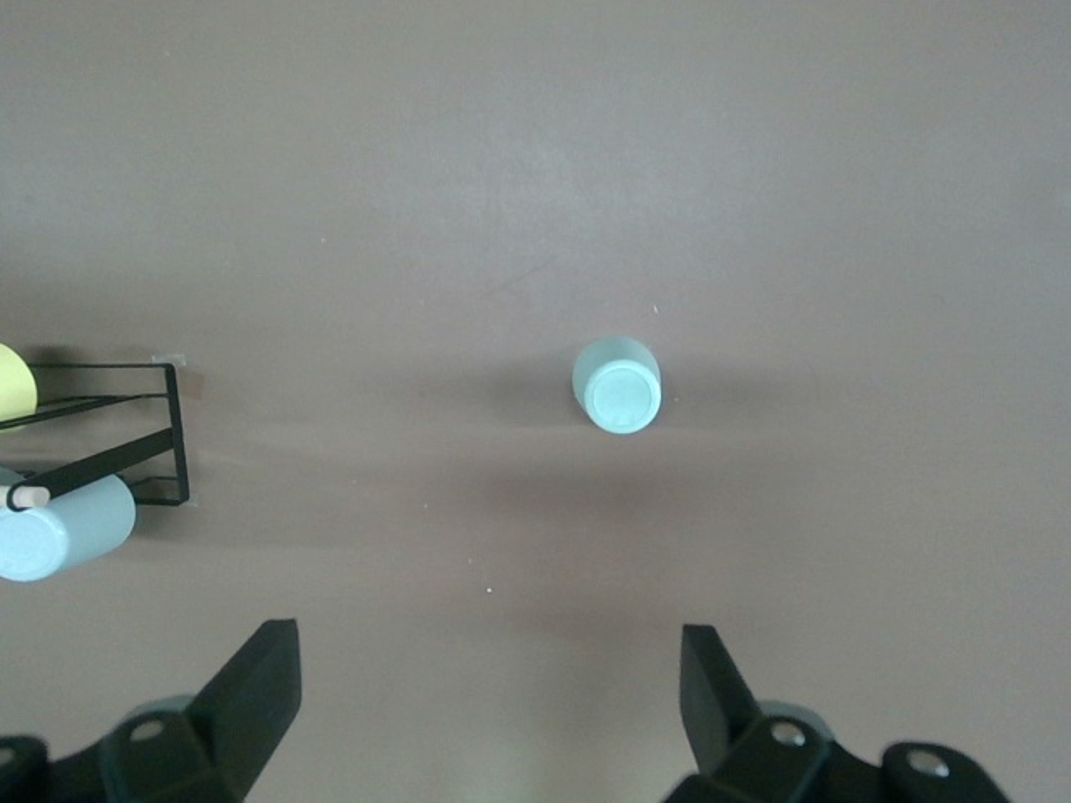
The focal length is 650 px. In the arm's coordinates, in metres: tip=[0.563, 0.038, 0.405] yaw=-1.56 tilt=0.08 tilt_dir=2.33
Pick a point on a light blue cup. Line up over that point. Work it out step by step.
Light blue cup: pixel (614, 372)
Going straight down, the gripper lands at: (551, 392)
Error right in the image ≈ 0.050 m
Error up in the image ≈ 0.027 m
Image right, in the arm's axes = (cos(yaw), sin(yaw)) = (cos(-1.56), sin(-1.56)) = (0.011, -1.000)
Image up, in the arm's axes = (-sin(yaw), cos(yaw)) = (1.000, 0.011)
Move = error right × image right + error up × image up = 0.050 × (0.011, -1.000) + 0.027 × (1.000, 0.011) = (0.028, -0.050) m
Target = tip + move = (0.563, 0.038) + (0.028, -0.050) = (0.591, -0.012) m
Distance to move = √(0.028² + (-0.050)²) = 0.057 m
Already lined up (within 0.02 m)? 0.057 ≥ 0.02, so no
